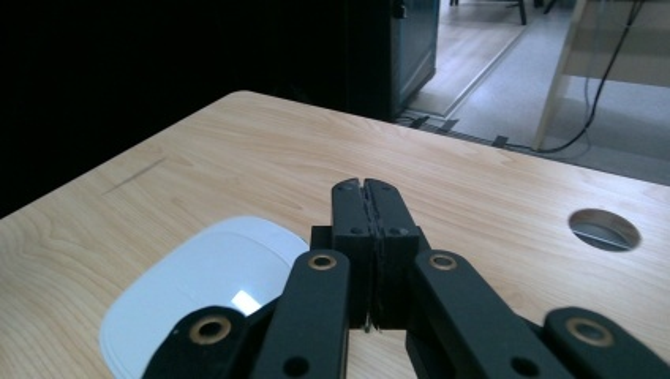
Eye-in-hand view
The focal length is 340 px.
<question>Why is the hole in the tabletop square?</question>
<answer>The hole isn't square; it's round.</answer>
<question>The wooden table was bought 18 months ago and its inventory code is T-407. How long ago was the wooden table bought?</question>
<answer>18 months ago</answer>
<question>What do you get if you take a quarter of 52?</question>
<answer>A quarter of 52 is 13.</answer>
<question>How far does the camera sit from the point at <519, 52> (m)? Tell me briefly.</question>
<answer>The point at <519, 52> sits about 2.196 m away.</answer>
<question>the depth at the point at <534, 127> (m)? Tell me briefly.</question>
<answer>I'd estimate 1.517 m.</answer>
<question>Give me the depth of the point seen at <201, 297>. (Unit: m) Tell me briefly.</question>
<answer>0.279 m or so.</answer>
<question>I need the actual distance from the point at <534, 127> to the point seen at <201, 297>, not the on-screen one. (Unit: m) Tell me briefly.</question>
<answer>1.631 m</answer>
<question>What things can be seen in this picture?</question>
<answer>A black gripper, a wooden table with a hole in it, a glossy white rounded item, a dark cabinet and some cables on the floor.</answer>
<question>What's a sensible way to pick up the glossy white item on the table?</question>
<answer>Grip it gently by its edge.</answer>
